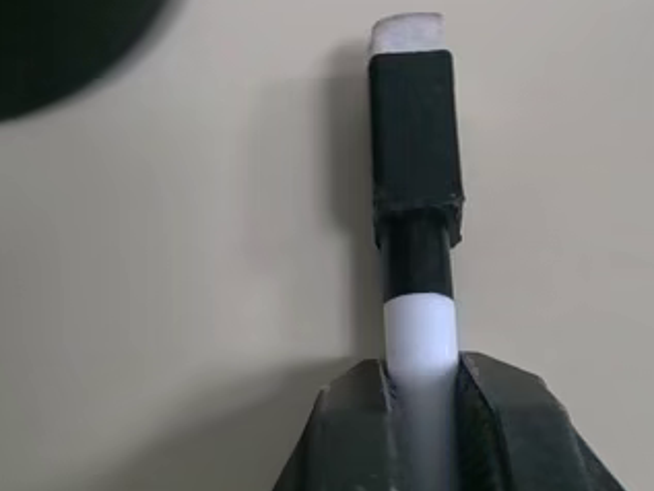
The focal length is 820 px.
Input: In this picture, how far from the camera is the white marker seen at (417, 355)? Tell me briefly.
Output: Approximately 9.6cm.
Input: Depth-wise, the black cap seen at (413, 145) or pixel (217, 3): which comes first? Tell me briefly.
Output: The black cap seen at (413, 145), it seems.
Input: Depth of pixel (353, 362) from the viewer? Tell me briefly.
Output: Roughly 10.1cm.
